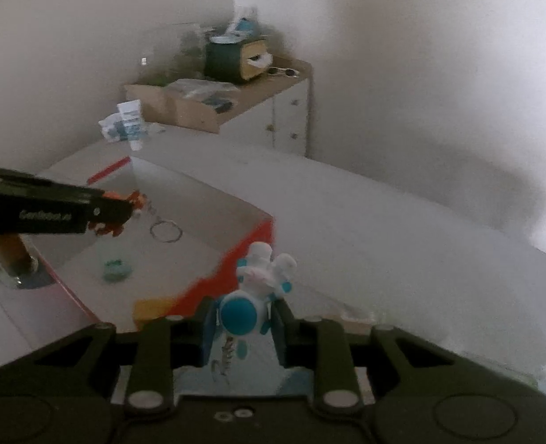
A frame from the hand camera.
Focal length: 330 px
Measure how far pixel (x=488, y=208) and pixel (x=45, y=95) are from each other. (Unit: centimeters) Round it.

Pixel (x=488, y=208) and pixel (x=45, y=95) sit about 152 centimeters from each other.

How far does the camera sit from pixel (x=517, y=244)? (Unit: centimeters) Round it.

Pixel (x=517, y=244) is at a depth of 49 centimeters.

Given 60 centimeters, is pixel (x=488, y=208) nearer the camera than that? True or false?

False

From where the camera stands, is pixel (x=199, y=19) or pixel (x=330, y=106) closer?

When pixel (x=199, y=19) and pixel (x=330, y=106) are compared by distance to the camera, the closer is pixel (x=199, y=19).

